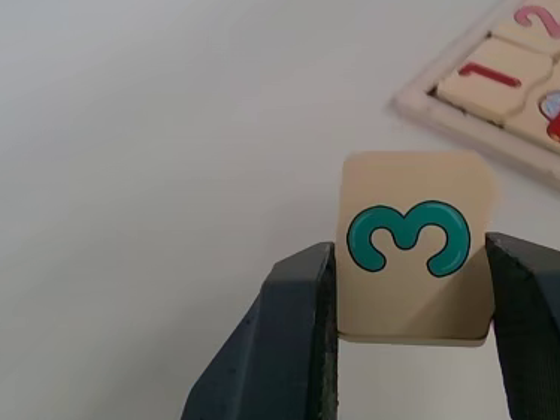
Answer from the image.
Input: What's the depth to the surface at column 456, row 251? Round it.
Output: Approximately 10 cm.
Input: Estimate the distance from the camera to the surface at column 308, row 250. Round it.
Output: Approximately 10 cm.
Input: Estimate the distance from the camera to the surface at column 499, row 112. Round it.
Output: Approximately 18 cm.
